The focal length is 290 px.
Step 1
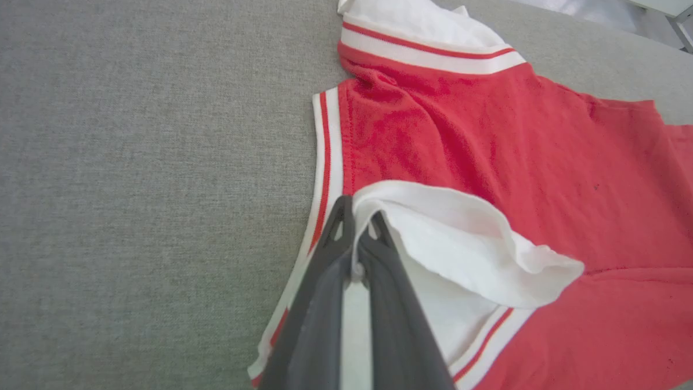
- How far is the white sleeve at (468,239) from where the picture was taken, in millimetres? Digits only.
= 129
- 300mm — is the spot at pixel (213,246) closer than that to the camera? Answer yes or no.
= yes
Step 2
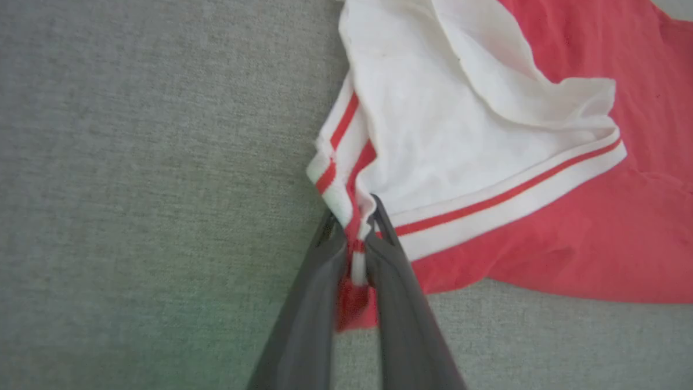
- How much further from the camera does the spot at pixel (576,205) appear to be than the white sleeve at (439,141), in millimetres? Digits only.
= 23
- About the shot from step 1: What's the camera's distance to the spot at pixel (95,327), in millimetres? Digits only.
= 119
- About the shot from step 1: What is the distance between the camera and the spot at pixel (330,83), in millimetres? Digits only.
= 183
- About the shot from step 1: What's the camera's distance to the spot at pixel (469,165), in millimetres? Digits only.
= 176
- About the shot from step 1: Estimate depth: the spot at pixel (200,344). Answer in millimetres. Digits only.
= 126
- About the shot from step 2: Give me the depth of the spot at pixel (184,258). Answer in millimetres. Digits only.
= 97
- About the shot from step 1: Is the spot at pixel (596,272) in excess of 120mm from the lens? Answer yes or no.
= yes
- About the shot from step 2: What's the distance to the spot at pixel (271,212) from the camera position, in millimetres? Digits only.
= 106
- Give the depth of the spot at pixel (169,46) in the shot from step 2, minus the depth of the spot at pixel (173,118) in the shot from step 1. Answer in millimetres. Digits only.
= -51
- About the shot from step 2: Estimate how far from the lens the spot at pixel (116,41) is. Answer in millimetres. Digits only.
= 97
